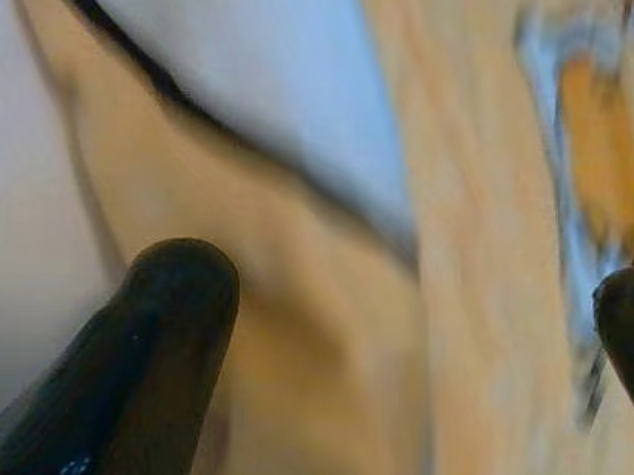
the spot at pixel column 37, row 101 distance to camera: 5 in
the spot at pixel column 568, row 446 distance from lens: 8 in
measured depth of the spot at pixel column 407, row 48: 9 in
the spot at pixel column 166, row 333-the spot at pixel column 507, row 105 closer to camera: the spot at pixel column 166, row 333
